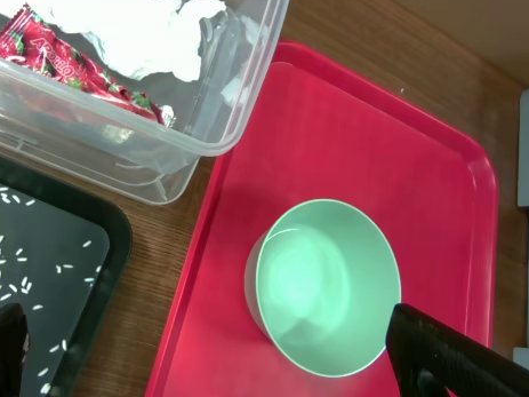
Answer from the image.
Q1. Determine the left-right offset of the black tray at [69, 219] from the fingertips. Answer in m. Roughly is fine.
A1. left by 0.10 m

Q2. Determine the left-right offset of the red wrapper from the fingertips. Answer in m. Roughly is fine.
A2. left by 0.13 m

Q3. Determine the left-right offset of the pale green bowl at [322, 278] from the fingertips. Answer in m. Roughly is fine.
A3. right by 0.09 m

Q4. Compute the up-down displacement of the red wrapper from the gripper's pointing axis in the gripper's frame. Answer in m. Roughly is fine.
A4. up by 0.05 m

Q5. Suppose you drive the end effector forward by 0.5 m. Would you still come up short of the red wrapper?
A5. no

